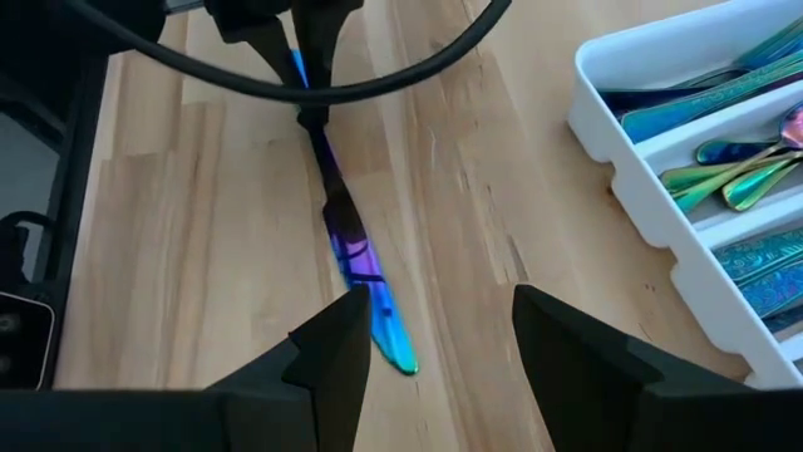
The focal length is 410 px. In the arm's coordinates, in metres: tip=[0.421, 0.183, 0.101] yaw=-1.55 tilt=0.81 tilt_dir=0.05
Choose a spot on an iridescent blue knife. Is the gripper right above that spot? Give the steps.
Iridescent blue knife: pixel (355, 252)
Spot straight below the gripper: (430, 358)
Offset right in the picture: about -0.040 m
Offset up in the picture: about 0.057 m
Picture right, in the arm's axes = (cos(yaw), sin(yaw)) = (cos(-1.55), sin(-1.55)) = (0.021, -1.000)
Picture up, in the arm's axes = (-sin(yaw), cos(yaw)) = (1.000, 0.021)
Move = offset right * picture right + offset up * picture up = -0.040 * (0.021, -1.000) + 0.057 * (1.000, 0.021) = (0.056, 0.041) m
Goal = tip + move = (0.421, 0.183) + (0.056, 0.041) = (0.477, 0.224) m
Distance to move = sqrt(0.056^2 + 0.041^2) = 0.069 m
Lined up (within 0.02 m)? 0.069 >= 0.02, so no
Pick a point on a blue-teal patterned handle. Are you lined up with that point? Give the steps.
Blue-teal patterned handle: pixel (645, 123)
Spot straight below the gripper: (430, 358)
Offset right in the picture: about 0.131 m
Offset up in the picture: about 0.129 m
Picture right, in the arm's axes = (cos(yaw), sin(yaw)) = (cos(-1.55), sin(-1.55)) = (0.021, -1.000)
Picture up, in the arm's axes = (-sin(yaw), cos(yaw)) = (1.000, 0.021)
Move = offset right * picture right + offset up * picture up = 0.131 * (0.021, -1.000) + 0.129 * (1.000, 0.021) = (0.132, -0.128) m
Goal = tip + move = (0.421, 0.183) + (0.132, -0.128) = (0.553, 0.055) m
Distance to move = sqrt(0.132^2 + (-0.128)^2) = 0.184 m
Lined up (within 0.02 m)? 0.184 >= 0.02, so no
